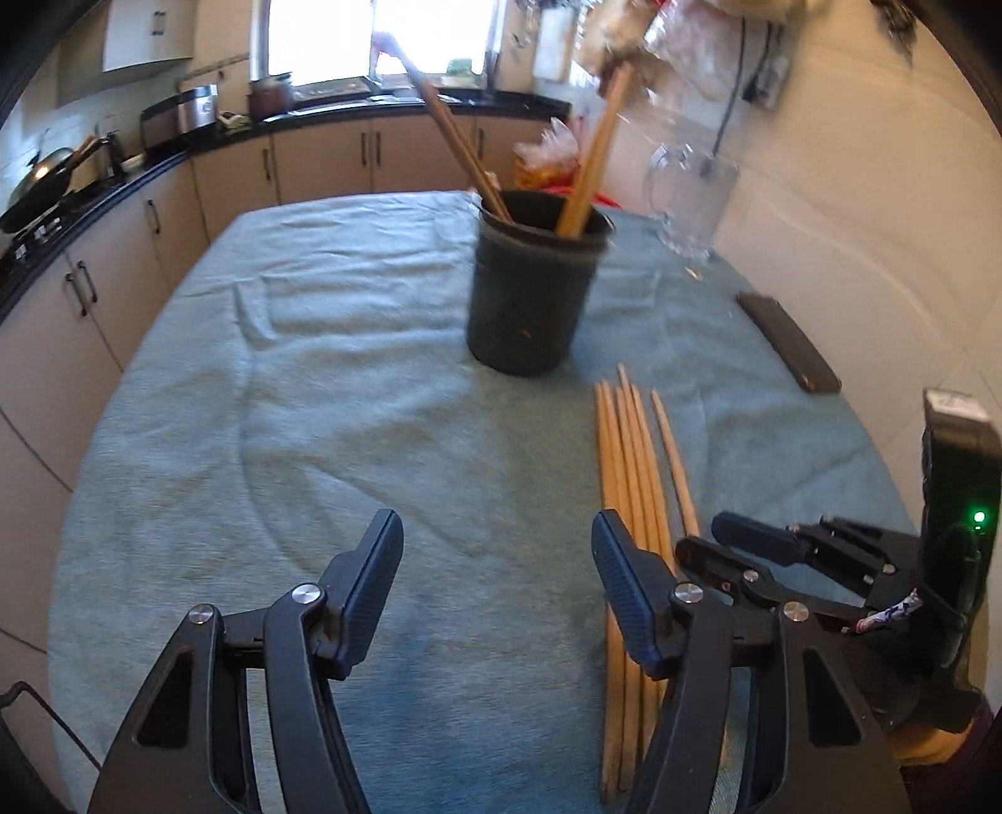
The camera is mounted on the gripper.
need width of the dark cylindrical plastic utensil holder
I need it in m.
0.068m

